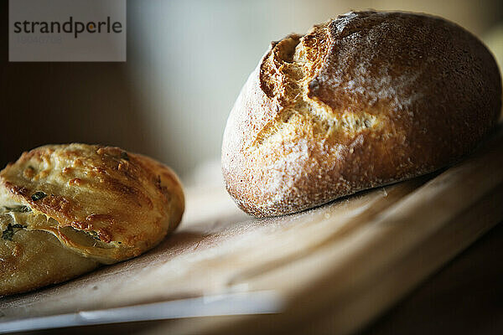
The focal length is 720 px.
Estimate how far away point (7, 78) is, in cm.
38.7
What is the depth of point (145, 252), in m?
0.30
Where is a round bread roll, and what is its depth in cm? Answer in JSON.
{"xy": [355, 110], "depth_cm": 26.6}
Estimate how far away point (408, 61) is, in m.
0.27
